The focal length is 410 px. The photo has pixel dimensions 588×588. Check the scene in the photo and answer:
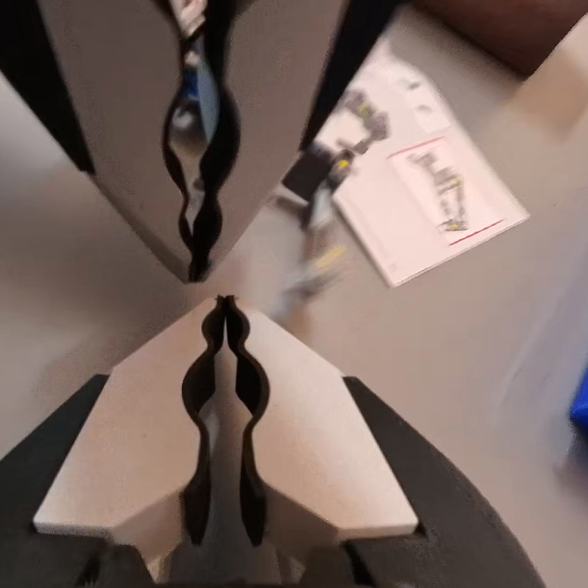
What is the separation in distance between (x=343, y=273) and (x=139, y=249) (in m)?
0.095

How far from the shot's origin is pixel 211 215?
0.128m

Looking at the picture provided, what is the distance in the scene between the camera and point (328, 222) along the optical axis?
0.694ft

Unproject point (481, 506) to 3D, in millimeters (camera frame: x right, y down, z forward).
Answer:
(30, 35, 70)

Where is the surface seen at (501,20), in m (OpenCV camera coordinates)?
(0.125, -0.170, 0.303)

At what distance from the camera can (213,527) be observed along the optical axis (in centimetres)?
13.2

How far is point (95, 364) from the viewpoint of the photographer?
14.4cm

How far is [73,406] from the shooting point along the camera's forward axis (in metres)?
0.077

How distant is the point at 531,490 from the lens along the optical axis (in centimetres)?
17.9

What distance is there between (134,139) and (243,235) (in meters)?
0.098

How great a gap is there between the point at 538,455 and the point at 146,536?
0.182 metres

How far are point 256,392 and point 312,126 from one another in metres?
0.071

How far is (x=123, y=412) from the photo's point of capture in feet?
0.254

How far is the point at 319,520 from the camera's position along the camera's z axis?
63 mm
